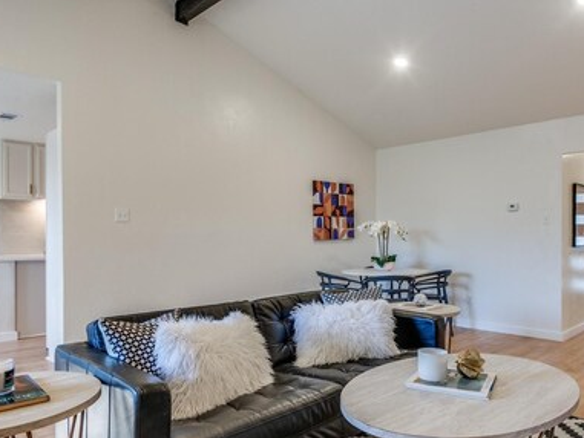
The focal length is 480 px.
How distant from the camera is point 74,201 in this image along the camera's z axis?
3.62m

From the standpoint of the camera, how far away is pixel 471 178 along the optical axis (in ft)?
18.2

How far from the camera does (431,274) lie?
506cm

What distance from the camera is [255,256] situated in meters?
4.81

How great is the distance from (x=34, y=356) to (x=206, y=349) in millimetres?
3239

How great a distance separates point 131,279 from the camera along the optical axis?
3.91 m

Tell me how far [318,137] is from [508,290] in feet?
9.01

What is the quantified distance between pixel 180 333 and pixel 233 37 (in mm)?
3374

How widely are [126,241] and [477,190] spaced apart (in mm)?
3833

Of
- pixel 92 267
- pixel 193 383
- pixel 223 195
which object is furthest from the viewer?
pixel 223 195

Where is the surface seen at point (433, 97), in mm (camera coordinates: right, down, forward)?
(1464, -1246, 4988)

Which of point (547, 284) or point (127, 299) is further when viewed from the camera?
point (547, 284)

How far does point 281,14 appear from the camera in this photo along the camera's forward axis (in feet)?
14.1

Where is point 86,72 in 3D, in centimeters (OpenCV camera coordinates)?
(-150, -107, 375)

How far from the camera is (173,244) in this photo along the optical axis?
417cm

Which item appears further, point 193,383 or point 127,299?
point 127,299

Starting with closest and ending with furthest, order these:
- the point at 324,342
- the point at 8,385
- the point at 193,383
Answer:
the point at 8,385 → the point at 193,383 → the point at 324,342

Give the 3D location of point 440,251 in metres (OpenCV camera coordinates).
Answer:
(1.84, 0.41, 5.82)

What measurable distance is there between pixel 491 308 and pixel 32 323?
17.0 feet

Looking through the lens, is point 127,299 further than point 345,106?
No

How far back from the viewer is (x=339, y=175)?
5.84 metres

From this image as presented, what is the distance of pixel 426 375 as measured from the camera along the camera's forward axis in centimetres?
186

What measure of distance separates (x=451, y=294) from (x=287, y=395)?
404 centimetres
